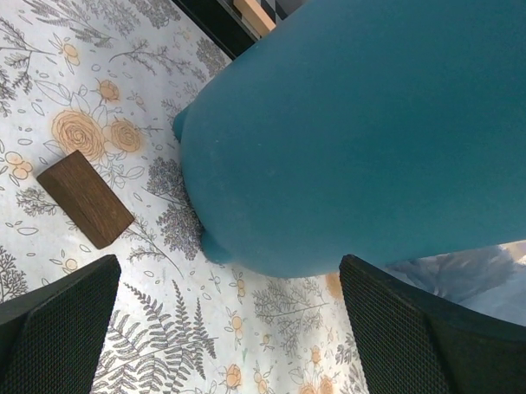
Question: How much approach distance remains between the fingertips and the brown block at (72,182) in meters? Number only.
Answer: 0.081

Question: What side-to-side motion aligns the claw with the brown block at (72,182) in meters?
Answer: left 0.100

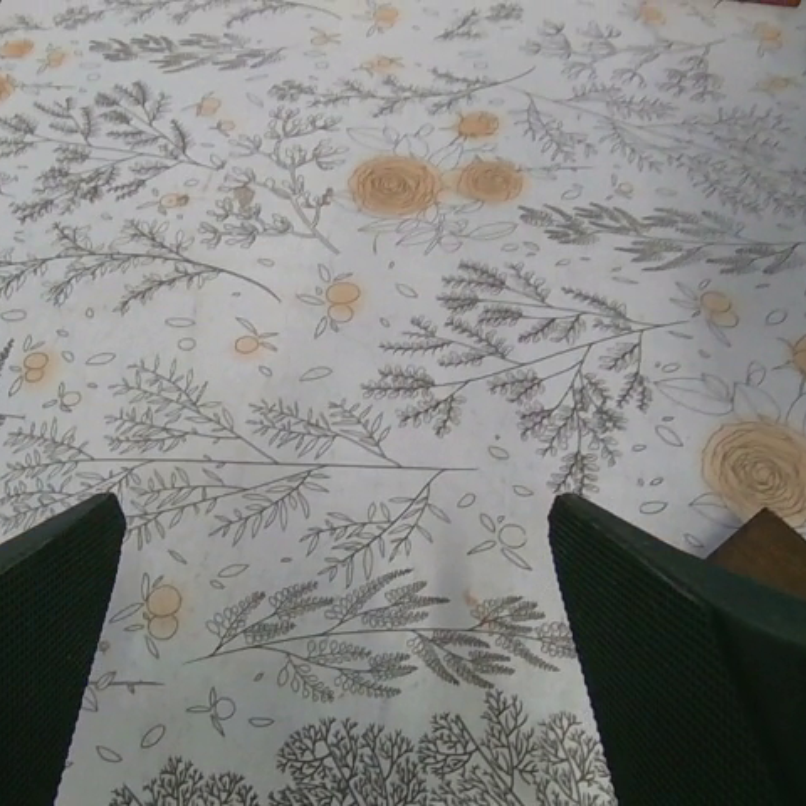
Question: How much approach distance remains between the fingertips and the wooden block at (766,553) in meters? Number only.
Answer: 0.016

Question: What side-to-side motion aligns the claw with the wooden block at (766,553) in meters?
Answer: right 0.118

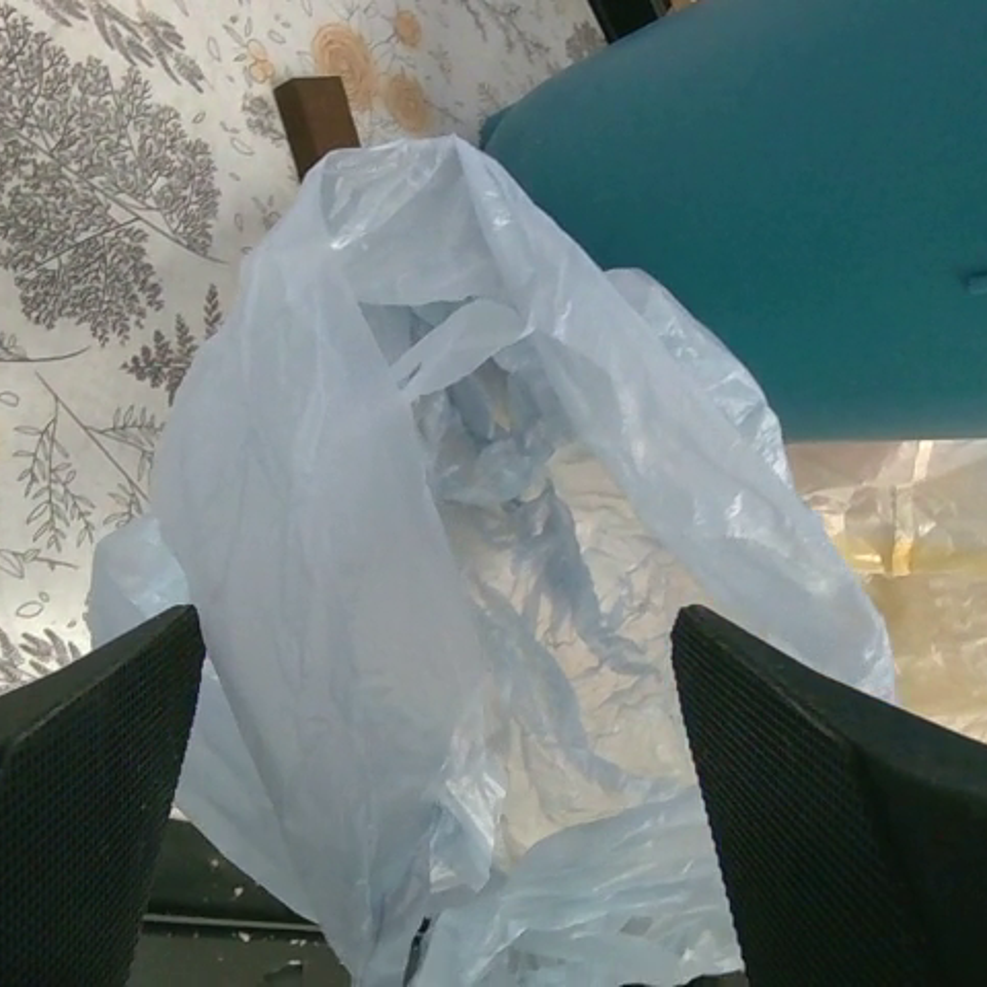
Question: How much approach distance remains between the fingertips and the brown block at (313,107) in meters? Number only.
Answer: 0.293

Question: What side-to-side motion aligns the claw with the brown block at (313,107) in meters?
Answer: left 0.059

